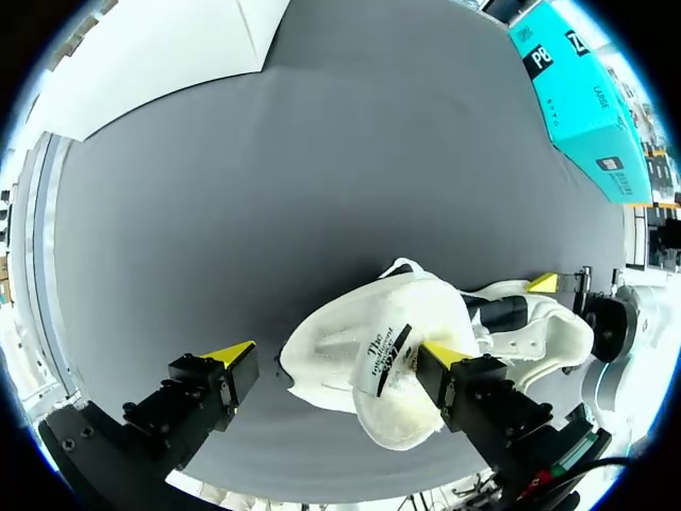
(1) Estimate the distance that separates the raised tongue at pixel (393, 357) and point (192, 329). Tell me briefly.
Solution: About 7.8 inches, straight-line.
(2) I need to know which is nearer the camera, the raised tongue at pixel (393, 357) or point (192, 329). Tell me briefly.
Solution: The raised tongue at pixel (393, 357) sits closer.
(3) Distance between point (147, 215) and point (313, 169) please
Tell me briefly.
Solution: Around 7.2 inches, point to point.
